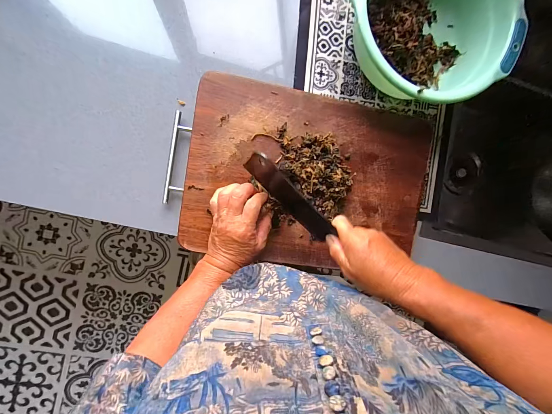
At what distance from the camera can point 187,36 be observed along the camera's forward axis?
3.921 feet

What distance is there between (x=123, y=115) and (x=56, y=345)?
50.89 inches

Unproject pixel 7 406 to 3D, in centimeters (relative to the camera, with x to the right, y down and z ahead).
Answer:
(-116.1, 86.2, 115.6)

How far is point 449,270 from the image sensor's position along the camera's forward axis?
3.968 feet

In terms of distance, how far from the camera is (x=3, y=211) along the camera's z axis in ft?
3.741

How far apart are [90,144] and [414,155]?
53.2cm

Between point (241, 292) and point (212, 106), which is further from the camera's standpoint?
point (212, 106)

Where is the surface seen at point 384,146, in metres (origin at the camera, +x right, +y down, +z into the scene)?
(0.185, -0.103, 0.452)

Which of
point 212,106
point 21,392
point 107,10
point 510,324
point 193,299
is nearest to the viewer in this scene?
point 510,324

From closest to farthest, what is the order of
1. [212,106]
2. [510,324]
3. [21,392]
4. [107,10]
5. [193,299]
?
[510,324] < [193,299] < [212,106] < [107,10] < [21,392]

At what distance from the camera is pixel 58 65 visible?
40.8cm

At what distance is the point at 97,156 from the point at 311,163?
0.340m

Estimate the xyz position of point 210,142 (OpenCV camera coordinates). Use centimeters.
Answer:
(-10.0, -9.9, 41.6)

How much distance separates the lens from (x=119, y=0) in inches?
32.84

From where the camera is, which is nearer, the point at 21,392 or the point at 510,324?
the point at 510,324

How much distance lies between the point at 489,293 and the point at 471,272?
10.2 centimetres

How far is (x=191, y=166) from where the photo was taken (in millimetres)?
414

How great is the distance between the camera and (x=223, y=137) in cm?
41.8

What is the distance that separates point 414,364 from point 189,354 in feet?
0.557

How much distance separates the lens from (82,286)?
47.10 inches

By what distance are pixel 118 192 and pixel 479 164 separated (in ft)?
2.924

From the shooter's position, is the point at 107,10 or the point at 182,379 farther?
the point at 107,10

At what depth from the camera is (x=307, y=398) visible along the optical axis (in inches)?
7.10
